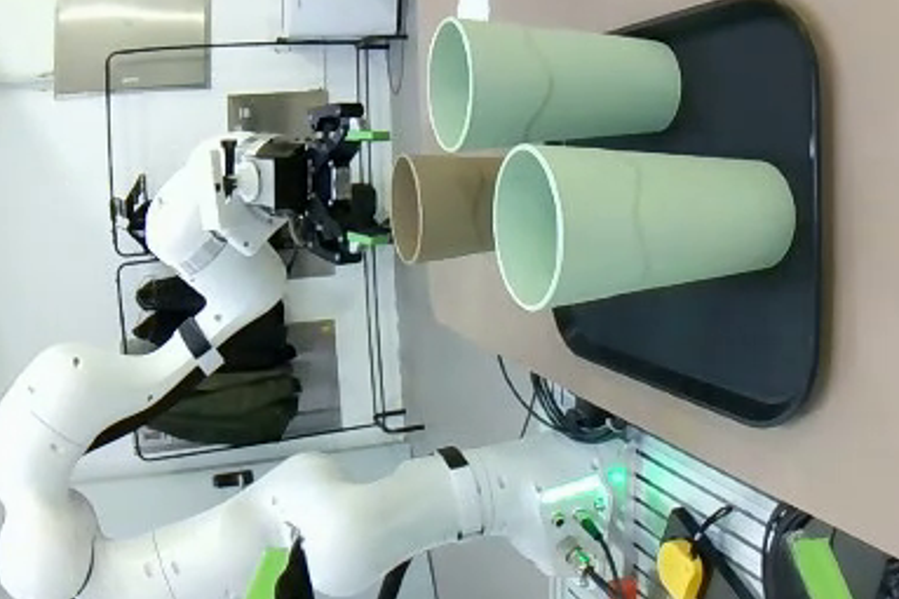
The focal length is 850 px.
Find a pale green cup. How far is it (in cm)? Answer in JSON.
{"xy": [590, 221], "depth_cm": 41.0}
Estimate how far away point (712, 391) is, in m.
0.569
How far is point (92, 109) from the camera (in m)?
3.702
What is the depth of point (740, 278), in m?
0.532
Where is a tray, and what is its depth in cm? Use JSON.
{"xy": [731, 346], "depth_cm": 55.0}
